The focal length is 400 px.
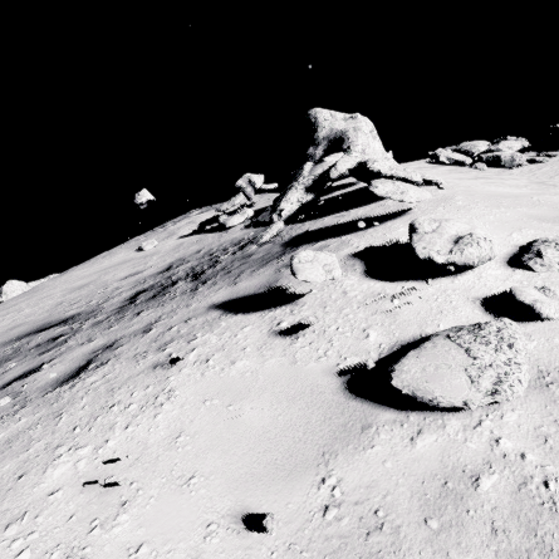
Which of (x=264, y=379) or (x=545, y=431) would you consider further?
(x=264, y=379)

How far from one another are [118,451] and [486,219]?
16.1 feet

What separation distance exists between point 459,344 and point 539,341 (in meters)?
0.73

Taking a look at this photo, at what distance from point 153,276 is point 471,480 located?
7146mm

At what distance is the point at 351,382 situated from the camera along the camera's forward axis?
291 cm

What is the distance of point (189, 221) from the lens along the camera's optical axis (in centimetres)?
1434

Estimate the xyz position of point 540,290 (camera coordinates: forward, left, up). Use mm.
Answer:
(3229, -2254, -97)

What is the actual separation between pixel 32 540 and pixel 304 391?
70.3 inches

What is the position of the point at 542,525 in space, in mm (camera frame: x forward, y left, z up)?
(1611, -1164, -1092)

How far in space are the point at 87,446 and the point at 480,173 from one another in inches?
476

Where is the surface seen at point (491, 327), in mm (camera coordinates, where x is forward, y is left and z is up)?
(2751, -1546, -348)

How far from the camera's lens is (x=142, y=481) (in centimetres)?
255

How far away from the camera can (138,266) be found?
9744 millimetres

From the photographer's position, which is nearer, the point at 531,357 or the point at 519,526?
the point at 519,526

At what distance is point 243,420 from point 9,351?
4.93 metres

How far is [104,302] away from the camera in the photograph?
7.39 metres

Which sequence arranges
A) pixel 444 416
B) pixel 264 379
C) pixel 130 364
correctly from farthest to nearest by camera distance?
pixel 130 364 → pixel 264 379 → pixel 444 416

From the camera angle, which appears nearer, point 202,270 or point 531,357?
point 531,357

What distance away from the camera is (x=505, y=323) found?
9.14ft

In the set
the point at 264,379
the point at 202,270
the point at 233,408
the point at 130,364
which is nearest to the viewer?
the point at 233,408

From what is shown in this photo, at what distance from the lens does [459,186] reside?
7.76 meters

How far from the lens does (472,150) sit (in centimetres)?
1445

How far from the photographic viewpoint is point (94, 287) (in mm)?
8844
